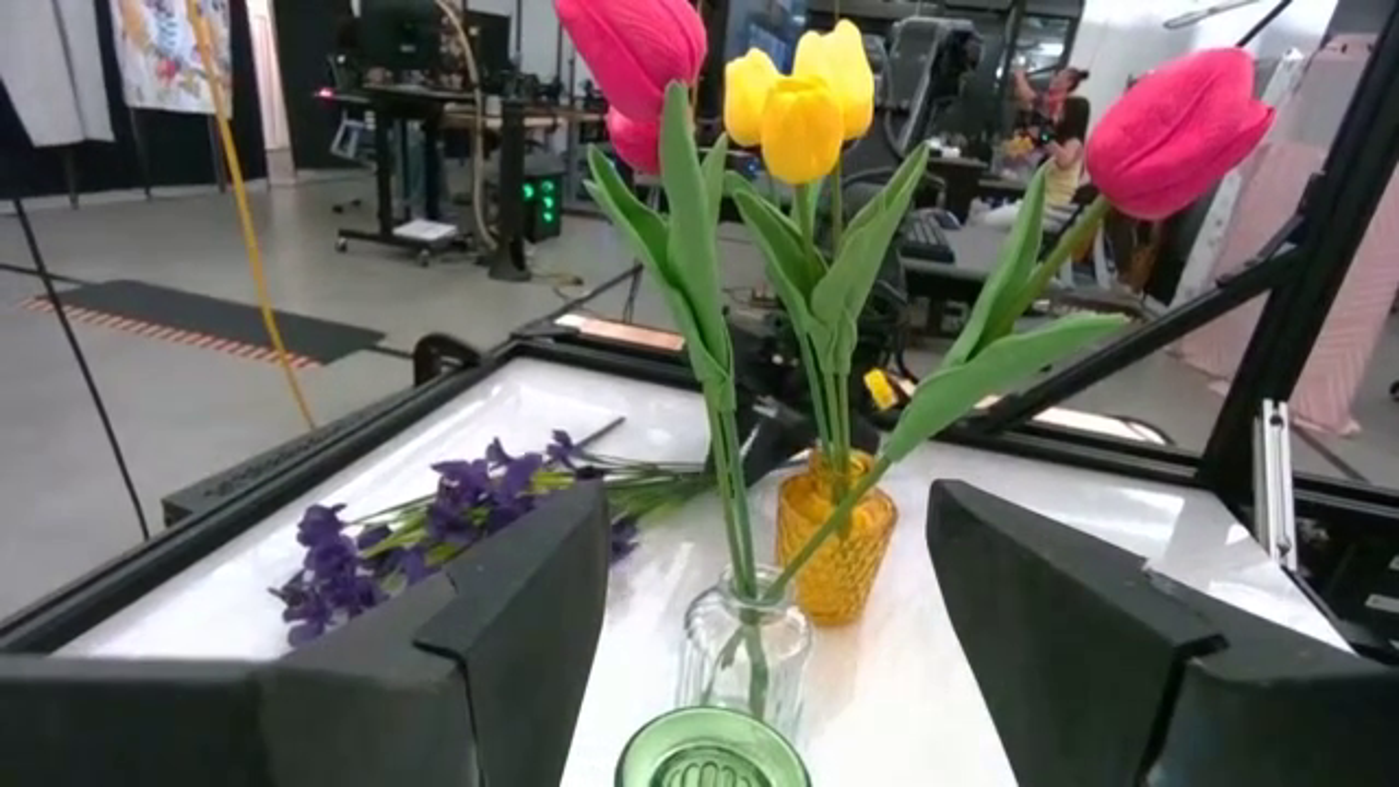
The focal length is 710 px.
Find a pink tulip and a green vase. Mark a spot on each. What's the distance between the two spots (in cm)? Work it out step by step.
Pink tulip: pixel (1177, 132), depth ≈ 19.2 cm
Green vase: pixel (707, 746), depth ≈ 19.2 cm
Offset across the image ≈ 21.1 cm
Depth offset = 19.2 − 19.2 = 0.0 cm
Total distance = √(offset across the image² + depth offset²) = √(21.1² + 0.0²) = 21.1 cm
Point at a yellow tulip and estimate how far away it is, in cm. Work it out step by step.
Pixel: (803, 130)
Edges: (802, 77), (802, 184)
Apparent size = 184 − 77 = 107 px
True size ≈ 4.0 cm
Depth = focal length × true size / apparent size = 710 × 4.0 / 107 = 26.5 cm
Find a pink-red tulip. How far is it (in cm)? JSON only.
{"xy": [635, 134], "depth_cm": 21.1}
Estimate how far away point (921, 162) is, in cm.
32.3
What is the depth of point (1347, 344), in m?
3.326
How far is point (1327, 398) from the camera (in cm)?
342.8
